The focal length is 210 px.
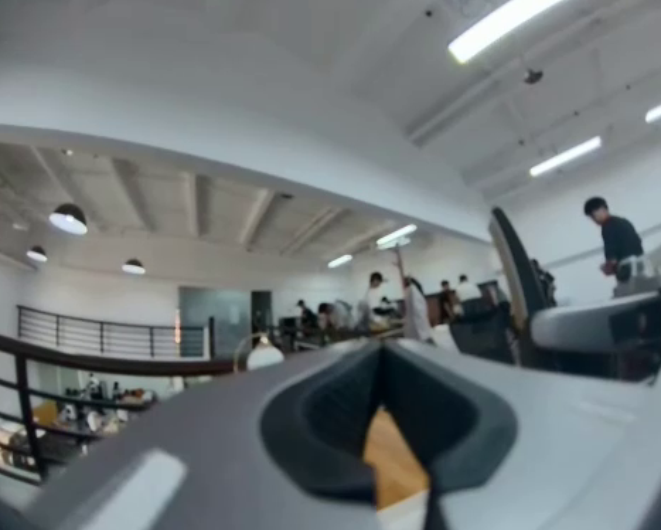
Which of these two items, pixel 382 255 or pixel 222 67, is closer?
pixel 222 67

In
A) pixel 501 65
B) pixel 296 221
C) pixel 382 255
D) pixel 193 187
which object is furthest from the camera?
pixel 382 255

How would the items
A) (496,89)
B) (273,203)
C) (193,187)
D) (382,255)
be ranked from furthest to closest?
1. (382,255)
2. (273,203)
3. (193,187)
4. (496,89)

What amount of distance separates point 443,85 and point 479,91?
50.8 centimetres

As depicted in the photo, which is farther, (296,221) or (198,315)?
(198,315)

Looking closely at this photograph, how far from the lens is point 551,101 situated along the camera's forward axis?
1.437 m

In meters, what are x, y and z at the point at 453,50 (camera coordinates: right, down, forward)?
(0.786, -1.506, 0.880)

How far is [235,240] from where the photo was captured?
6.385 metres

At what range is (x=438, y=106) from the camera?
2.113 metres

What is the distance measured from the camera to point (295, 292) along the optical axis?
6.843m

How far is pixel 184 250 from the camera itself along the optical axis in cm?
565.0

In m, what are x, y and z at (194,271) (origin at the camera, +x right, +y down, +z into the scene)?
(-3.787, 0.248, 5.746)

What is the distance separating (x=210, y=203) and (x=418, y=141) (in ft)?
14.366

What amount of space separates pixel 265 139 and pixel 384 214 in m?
1.291

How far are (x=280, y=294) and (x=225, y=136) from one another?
18.921 feet

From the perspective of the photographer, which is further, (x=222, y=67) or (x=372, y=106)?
(x=372, y=106)

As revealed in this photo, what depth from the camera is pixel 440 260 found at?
5152 millimetres

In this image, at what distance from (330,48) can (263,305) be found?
21.495 ft

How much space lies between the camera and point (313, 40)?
5.011 ft

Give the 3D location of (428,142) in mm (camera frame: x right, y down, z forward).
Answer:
(1308, -1706, 2443)

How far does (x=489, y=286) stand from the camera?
12.843 ft

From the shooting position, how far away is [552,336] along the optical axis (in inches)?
3.35

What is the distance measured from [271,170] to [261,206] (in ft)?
10.358
